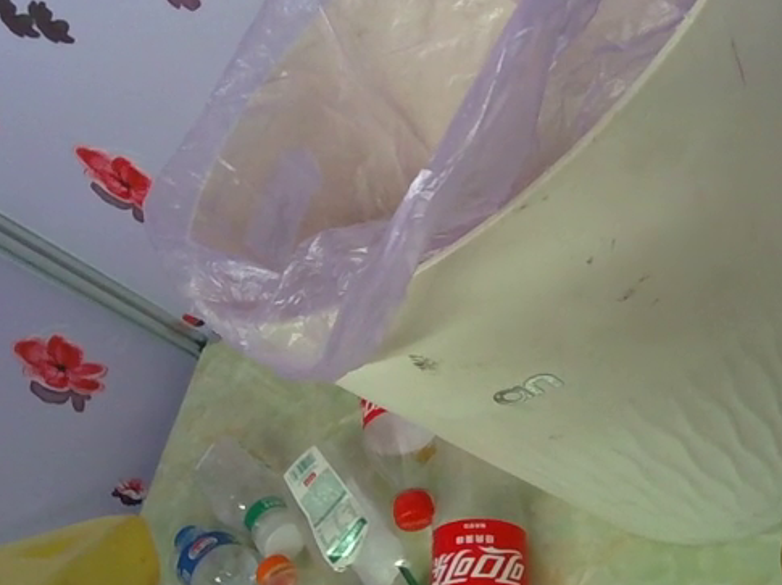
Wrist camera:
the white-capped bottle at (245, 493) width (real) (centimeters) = 6.1
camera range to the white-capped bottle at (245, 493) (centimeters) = 58.2
